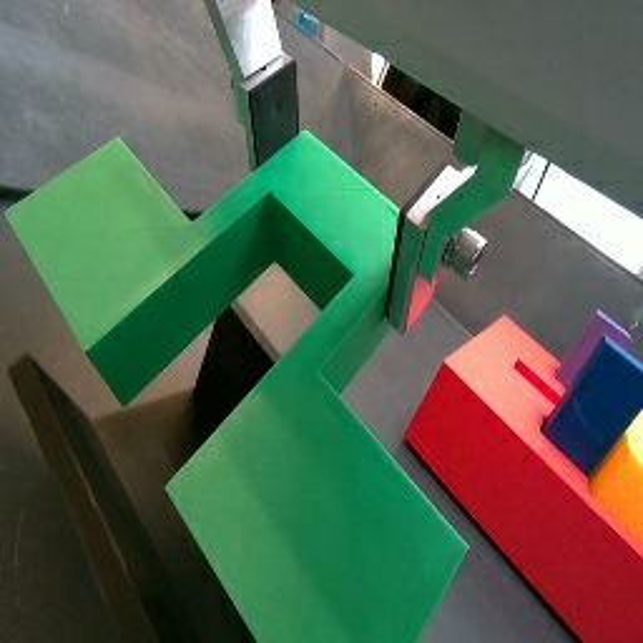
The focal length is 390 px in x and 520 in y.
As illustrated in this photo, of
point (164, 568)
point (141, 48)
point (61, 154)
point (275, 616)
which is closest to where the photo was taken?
point (275, 616)

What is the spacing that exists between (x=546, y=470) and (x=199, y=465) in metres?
0.20

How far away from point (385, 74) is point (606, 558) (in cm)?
320.1

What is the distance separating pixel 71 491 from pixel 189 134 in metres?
0.29

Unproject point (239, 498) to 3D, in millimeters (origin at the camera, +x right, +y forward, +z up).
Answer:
(-19, 99, -34)

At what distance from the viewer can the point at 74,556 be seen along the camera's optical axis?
0.13 m

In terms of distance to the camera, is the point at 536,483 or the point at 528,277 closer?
the point at 536,483

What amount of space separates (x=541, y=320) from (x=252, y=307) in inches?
14.92

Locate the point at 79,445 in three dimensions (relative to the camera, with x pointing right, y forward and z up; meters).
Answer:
(-0.070, 0.116, -0.028)

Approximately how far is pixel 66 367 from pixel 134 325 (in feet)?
0.24

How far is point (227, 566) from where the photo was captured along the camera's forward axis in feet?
0.31

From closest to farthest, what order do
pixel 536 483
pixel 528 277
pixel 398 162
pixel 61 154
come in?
pixel 536 483 → pixel 61 154 → pixel 528 277 → pixel 398 162

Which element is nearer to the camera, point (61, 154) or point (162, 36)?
point (61, 154)

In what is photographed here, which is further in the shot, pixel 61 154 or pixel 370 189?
pixel 61 154

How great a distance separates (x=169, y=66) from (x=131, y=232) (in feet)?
0.81

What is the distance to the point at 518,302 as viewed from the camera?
1.624ft

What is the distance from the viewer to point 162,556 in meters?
0.13

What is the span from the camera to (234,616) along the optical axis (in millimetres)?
132

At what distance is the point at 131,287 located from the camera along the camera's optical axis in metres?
0.13

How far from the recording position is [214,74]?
37.7 cm

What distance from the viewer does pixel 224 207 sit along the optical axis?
5.67 inches

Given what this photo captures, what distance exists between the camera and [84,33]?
0.28 meters

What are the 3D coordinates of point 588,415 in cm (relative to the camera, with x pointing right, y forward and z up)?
(16.5, 23.3, -4.3)
